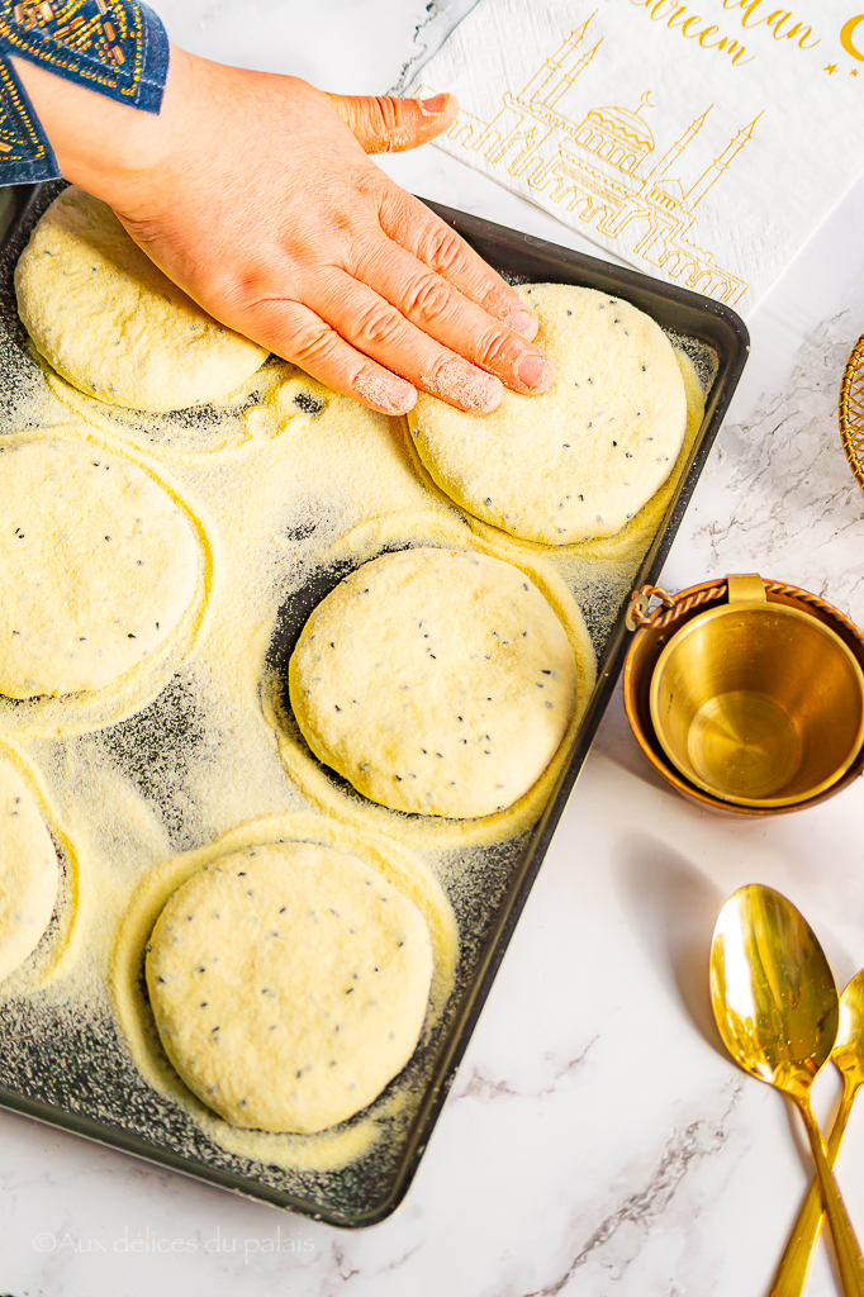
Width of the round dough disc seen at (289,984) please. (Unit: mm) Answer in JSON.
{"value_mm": 100}
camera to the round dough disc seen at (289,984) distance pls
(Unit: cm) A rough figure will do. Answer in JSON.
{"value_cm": 41}
